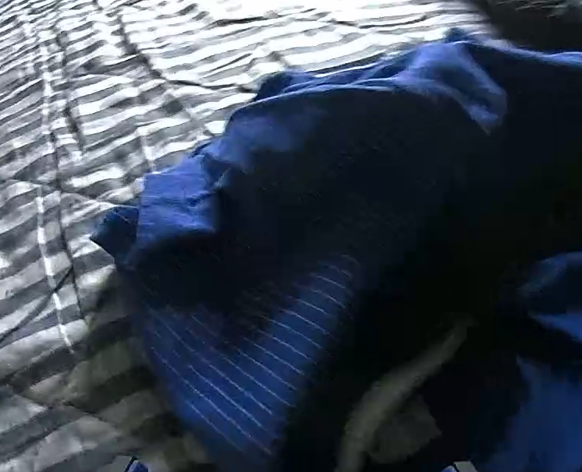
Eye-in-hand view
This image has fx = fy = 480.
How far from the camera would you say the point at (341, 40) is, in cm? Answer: 31.2
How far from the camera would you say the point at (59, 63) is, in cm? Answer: 30.8
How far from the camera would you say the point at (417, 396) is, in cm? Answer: 15.7
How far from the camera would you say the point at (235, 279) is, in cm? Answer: 16.9
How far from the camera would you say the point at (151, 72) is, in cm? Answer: 29.1
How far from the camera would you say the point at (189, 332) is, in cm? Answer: 16.3
